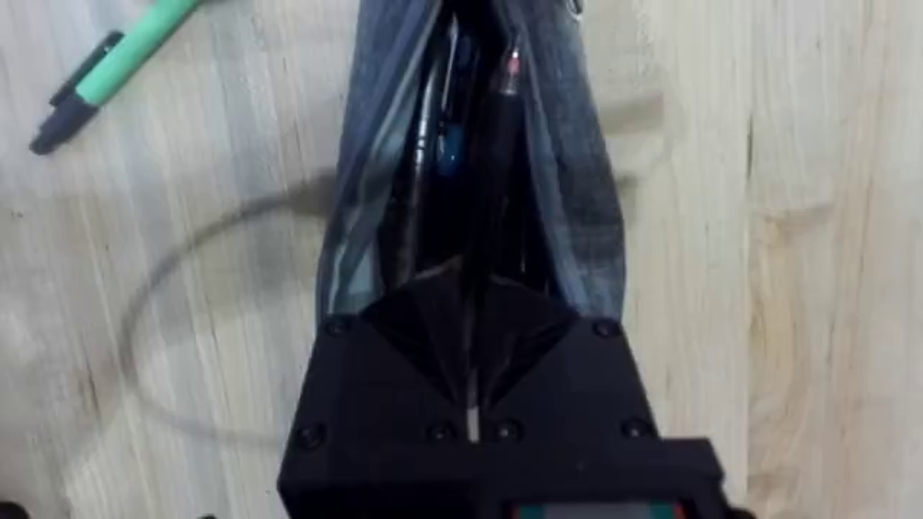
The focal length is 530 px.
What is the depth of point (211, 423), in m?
0.265
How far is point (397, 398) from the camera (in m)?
0.132
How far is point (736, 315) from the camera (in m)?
0.279
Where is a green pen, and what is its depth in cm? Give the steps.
Location: (123, 52)
Opposite edges: (92, 54), (123, 83)
Span in the image = sqrt((123 - 92)^2 + (83 - 54)^2) = 42 px
Real span ≈ 1.7 cm
Distance = focal length * real span / span in the image = 530 * 1.7 / 42 = 21.5 cm
